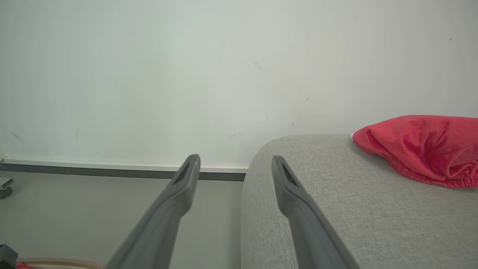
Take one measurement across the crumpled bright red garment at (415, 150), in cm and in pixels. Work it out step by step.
True span ≈ 8.5 cm
Edge pixels: (415, 115), (415, 180)
Span in the image = 180 - 115 = 65 px
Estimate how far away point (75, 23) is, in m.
0.459
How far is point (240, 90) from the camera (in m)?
0.551
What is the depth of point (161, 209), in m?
0.073
